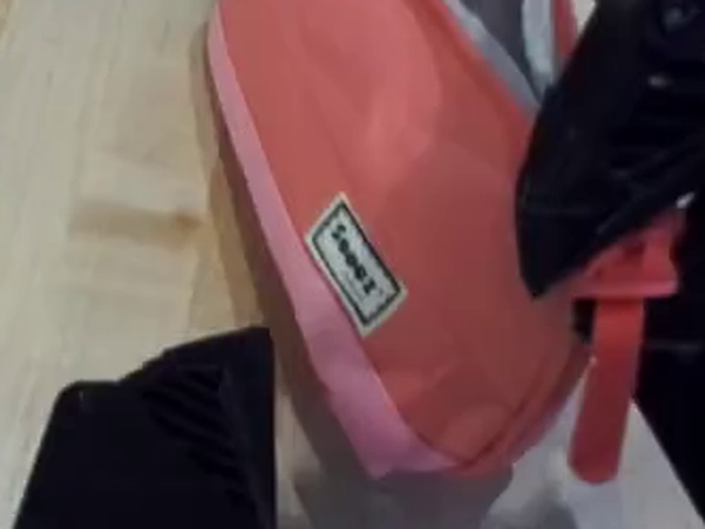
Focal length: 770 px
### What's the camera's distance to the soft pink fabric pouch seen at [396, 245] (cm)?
It's roughly 23.1 centimetres from the lens.

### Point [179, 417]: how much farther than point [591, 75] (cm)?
2.2 centimetres.

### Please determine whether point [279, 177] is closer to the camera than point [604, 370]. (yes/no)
no

